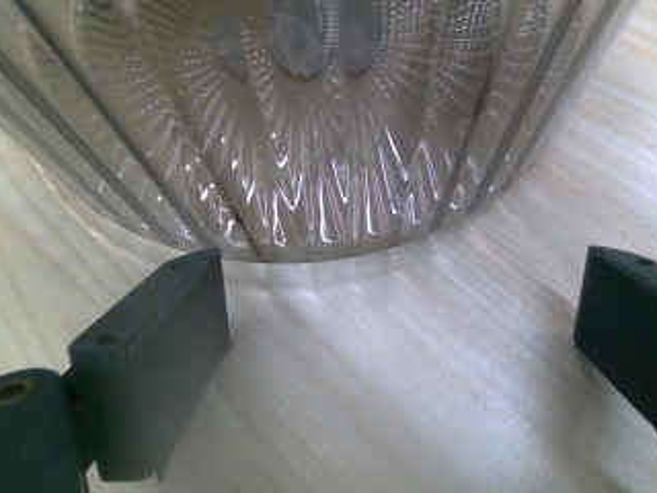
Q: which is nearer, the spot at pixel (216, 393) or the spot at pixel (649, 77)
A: That's the spot at pixel (216, 393).
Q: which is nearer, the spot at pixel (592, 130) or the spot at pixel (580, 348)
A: That's the spot at pixel (580, 348).
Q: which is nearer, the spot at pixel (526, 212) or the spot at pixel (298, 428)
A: That's the spot at pixel (298, 428).
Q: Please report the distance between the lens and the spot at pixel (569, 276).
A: I'd estimate 10.5 cm.
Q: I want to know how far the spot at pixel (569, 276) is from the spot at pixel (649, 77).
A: About 8.2 cm.
